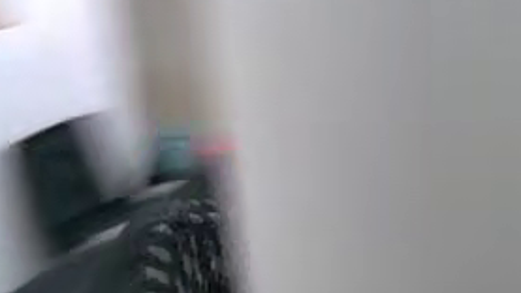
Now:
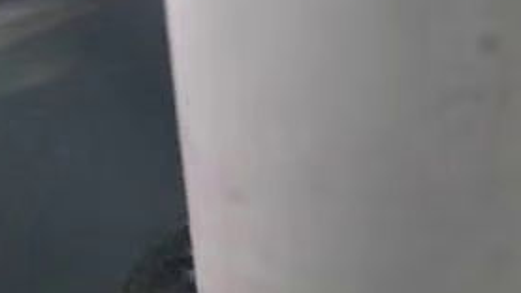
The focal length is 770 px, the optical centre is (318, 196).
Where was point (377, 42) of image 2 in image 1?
out of view
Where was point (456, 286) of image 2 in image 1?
out of view
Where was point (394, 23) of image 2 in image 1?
out of view
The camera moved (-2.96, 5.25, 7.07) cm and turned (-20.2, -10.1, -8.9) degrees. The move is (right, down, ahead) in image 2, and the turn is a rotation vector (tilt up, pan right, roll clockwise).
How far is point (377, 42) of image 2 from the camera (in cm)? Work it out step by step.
In image 1: out of view, so can't triangulate
Estimated depth ≈ 5.0 cm
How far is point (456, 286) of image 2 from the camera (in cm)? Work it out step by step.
In image 1: out of view, so can't triangulate
Estimated depth ≈ 5.0 cm
